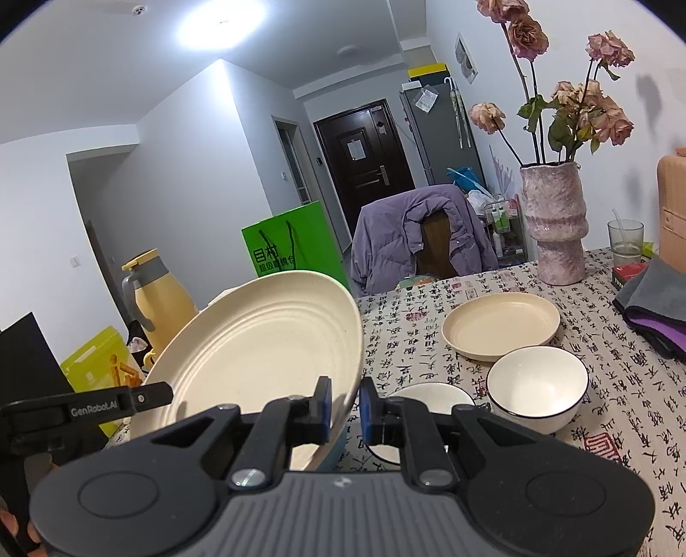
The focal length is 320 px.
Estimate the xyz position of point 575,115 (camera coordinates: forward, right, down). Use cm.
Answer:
(38.3, 42.2, -35.5)

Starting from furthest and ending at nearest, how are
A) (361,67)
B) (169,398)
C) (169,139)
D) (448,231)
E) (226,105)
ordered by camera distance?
(361,67)
(169,139)
(226,105)
(448,231)
(169,398)

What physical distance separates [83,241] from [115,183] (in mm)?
1466

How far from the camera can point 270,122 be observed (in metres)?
3.197

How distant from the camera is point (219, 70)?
235.1 centimetres

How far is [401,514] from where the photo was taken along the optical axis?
0.046m

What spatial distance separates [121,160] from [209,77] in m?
1.611

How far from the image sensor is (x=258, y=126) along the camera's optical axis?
291.7cm

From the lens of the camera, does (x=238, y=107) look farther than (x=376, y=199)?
No

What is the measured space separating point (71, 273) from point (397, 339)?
2.930 m

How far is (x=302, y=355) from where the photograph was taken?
0.192m

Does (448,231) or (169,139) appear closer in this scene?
(448,231)

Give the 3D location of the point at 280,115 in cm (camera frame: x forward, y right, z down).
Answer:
(352.4, -82.5, -250.6)

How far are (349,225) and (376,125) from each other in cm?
172.5

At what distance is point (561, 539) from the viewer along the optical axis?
0.104ft

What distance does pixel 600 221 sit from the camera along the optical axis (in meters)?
0.824

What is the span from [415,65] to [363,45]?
740mm

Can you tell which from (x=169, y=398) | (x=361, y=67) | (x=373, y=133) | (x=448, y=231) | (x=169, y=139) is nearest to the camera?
(x=169, y=398)

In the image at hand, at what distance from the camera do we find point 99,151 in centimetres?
241.0

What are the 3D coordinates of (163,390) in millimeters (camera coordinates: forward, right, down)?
(211, -139, 62)

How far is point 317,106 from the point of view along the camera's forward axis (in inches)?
171.49

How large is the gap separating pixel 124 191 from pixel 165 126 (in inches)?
41.92
